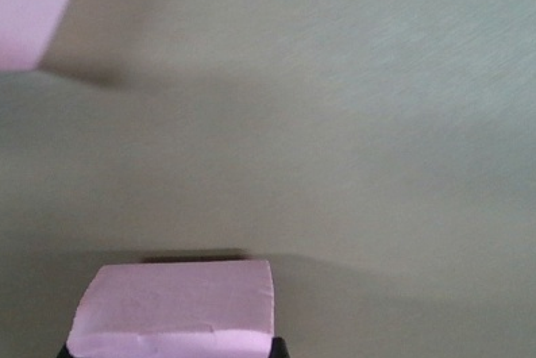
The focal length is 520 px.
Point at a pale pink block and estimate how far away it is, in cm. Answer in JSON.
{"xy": [157, 314], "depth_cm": 14.8}
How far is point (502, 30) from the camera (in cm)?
19.0
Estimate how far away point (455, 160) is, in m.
0.200
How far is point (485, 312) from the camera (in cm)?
20.9
